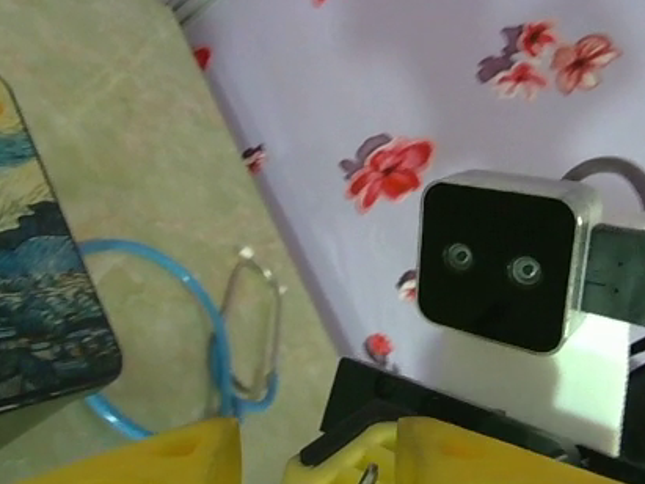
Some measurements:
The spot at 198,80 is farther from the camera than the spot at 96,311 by 18.5 inches.
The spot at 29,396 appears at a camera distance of 9.3 inches.
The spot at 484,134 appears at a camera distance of 27.4 inches.
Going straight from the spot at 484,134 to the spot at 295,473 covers 24.4 inches.
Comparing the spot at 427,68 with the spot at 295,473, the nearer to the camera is the spot at 295,473.
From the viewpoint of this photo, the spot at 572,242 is 5.8 inches away.
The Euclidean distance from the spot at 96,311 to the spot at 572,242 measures 8.7 inches.
